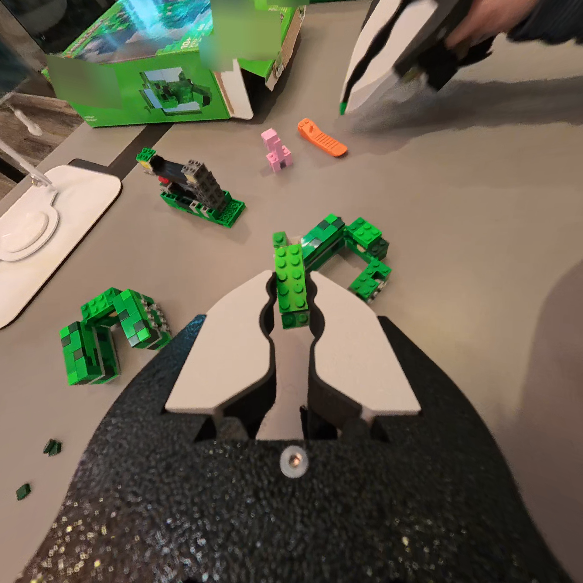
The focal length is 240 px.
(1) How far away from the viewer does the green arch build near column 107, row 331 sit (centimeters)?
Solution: ~22.5 centimeters
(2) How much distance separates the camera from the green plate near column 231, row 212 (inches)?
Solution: ~10.1 inches
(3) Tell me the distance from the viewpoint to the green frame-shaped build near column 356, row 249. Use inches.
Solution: ~8.2 inches
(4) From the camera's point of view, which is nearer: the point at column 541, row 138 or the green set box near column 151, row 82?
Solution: the point at column 541, row 138
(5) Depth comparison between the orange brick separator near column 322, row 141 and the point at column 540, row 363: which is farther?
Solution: the orange brick separator near column 322, row 141
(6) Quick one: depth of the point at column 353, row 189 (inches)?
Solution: ~9.7 inches
